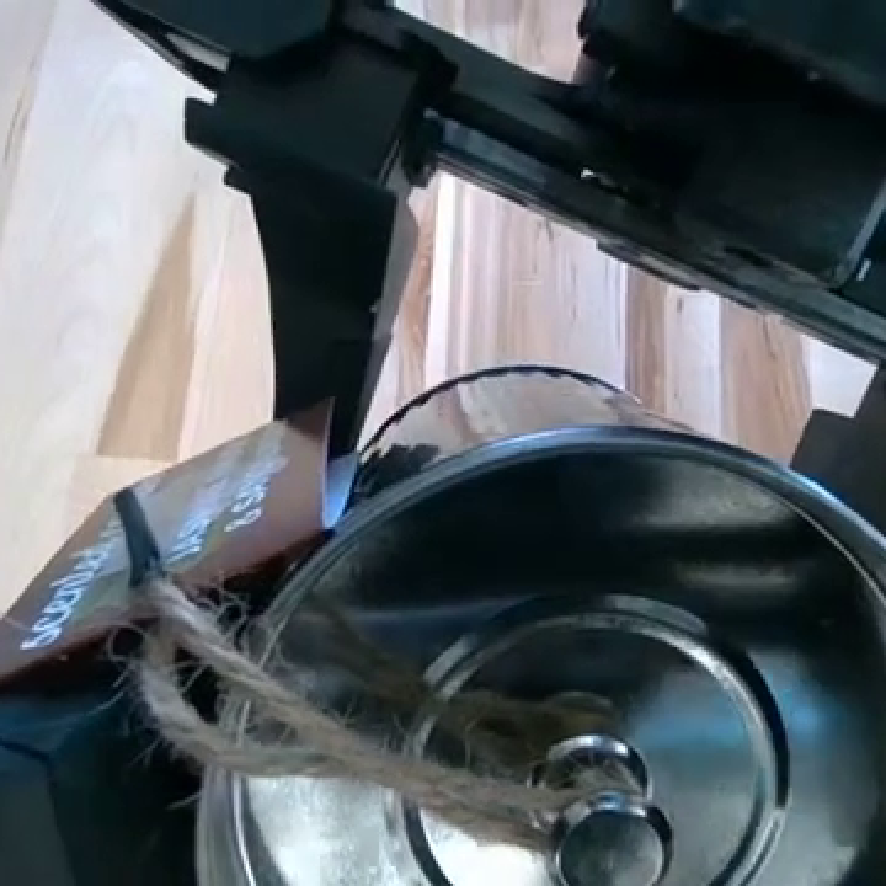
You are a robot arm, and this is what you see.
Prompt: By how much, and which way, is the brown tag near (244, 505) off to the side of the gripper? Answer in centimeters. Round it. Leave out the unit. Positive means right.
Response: -4

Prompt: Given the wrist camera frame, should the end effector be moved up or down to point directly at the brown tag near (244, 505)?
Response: up

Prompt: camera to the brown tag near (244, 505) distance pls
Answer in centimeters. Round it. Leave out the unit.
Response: 9

